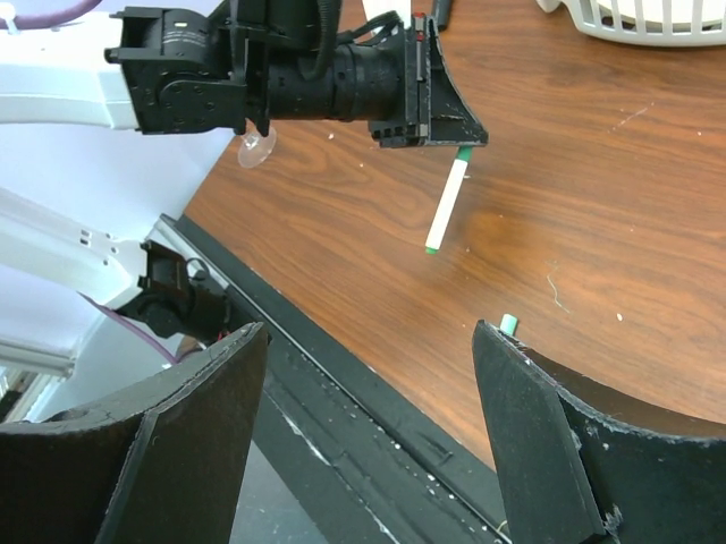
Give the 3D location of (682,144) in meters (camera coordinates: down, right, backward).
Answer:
(-0.116, 0.267, -0.379)

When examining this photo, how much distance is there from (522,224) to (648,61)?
0.645ft

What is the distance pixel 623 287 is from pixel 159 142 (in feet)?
2.314

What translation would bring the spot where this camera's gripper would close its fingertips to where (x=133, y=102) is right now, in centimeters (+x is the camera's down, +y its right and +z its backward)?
(-13.3, -15.4, -13.9)

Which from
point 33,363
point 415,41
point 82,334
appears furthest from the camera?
point 82,334

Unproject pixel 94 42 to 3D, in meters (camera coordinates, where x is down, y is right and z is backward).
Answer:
(-0.147, -0.173, -0.274)

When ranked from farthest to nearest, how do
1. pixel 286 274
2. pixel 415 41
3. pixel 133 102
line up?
pixel 286 274 → pixel 415 41 → pixel 133 102

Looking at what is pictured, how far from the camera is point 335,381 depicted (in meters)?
0.478

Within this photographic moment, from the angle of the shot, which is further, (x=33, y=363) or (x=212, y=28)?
(x=33, y=363)

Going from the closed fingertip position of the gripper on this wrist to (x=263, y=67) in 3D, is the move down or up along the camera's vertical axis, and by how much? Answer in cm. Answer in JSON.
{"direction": "up", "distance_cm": 16.0}

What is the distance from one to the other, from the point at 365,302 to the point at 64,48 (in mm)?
332

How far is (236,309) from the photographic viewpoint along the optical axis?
0.588 m

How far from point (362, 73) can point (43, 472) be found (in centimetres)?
33.6

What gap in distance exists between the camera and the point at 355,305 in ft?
1.636

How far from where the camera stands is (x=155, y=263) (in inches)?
19.23

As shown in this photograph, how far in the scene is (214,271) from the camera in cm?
65.5

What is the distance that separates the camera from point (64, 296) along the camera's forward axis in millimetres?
735

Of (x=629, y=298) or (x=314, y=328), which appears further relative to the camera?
(x=314, y=328)

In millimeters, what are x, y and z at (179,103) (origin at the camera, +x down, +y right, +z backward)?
(-116, -127, -292)

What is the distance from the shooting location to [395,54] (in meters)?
0.342

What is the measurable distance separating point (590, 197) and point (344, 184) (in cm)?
29.6

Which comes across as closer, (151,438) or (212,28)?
(151,438)

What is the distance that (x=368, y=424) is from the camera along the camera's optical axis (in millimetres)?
436

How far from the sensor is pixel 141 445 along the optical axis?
0.225 ft

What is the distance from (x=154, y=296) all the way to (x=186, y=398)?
17.17 inches

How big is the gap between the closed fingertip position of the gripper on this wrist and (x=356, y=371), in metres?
0.328

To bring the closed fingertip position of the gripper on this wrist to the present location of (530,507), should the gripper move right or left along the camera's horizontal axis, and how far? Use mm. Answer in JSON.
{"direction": "right", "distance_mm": 36}
